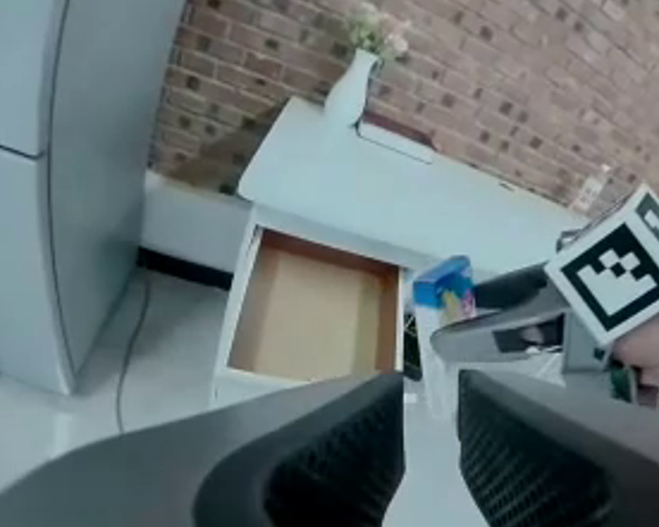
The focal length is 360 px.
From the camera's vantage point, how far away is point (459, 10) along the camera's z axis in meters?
0.87

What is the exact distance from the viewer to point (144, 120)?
0.97 metres

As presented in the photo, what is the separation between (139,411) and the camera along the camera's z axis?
1025mm

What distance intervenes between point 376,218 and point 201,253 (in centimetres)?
97.1

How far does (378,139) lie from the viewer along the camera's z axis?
97.0 cm

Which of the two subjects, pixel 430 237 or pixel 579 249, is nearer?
pixel 579 249

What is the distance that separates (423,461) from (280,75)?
1.34 metres

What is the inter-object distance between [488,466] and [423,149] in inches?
39.13

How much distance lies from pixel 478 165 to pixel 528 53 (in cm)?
44.6

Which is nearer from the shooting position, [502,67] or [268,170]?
[268,170]

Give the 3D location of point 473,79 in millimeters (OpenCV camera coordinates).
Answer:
(452, -602, 1006)

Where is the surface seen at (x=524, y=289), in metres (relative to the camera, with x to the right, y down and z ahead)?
(0.177, 0.030, 0.303)

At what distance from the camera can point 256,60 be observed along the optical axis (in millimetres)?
1008

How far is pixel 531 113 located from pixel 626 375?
3.841 ft

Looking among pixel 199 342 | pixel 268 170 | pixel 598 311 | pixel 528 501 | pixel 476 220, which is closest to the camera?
pixel 528 501

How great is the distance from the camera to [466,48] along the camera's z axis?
3.094 feet

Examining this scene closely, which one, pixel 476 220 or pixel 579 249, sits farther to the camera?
pixel 476 220

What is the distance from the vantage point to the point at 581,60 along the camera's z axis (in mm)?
919

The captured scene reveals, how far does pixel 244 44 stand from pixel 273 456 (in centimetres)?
116.2

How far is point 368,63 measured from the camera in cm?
90.0

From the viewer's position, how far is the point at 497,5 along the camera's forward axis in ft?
2.78

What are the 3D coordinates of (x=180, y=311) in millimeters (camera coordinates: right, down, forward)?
(-544, 180, 1356)

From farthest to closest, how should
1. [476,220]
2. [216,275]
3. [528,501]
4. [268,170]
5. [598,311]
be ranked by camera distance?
1. [216,275]
2. [476,220]
3. [268,170]
4. [598,311]
5. [528,501]
